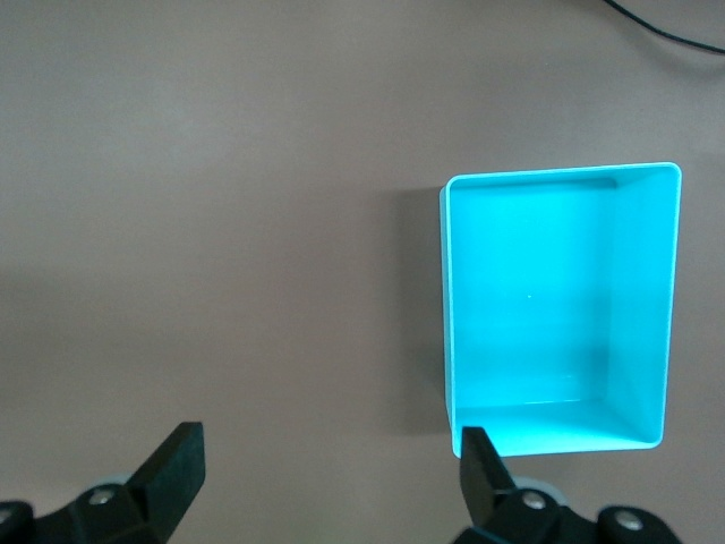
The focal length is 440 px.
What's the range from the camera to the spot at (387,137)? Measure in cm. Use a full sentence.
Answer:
In this image, the depth of the spot at (387,137) is roughly 53.6 cm.
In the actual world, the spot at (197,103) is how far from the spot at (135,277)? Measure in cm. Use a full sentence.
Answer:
Measured point to point, the spot at (197,103) and the spot at (135,277) are 23.5 cm apart.
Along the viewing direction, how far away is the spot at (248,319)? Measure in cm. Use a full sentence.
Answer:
Looking through the camera, the spot at (248,319) is about 57.8 cm away.
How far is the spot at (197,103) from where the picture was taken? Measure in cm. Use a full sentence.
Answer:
The distance from the camera to the spot at (197,103) is 52.9 cm.
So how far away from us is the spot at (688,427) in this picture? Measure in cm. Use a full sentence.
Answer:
The spot at (688,427) lies at roughly 60.6 cm from the camera.
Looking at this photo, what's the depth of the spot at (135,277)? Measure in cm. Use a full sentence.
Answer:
In camera coordinates, the spot at (135,277) has a depth of 56.8 cm.
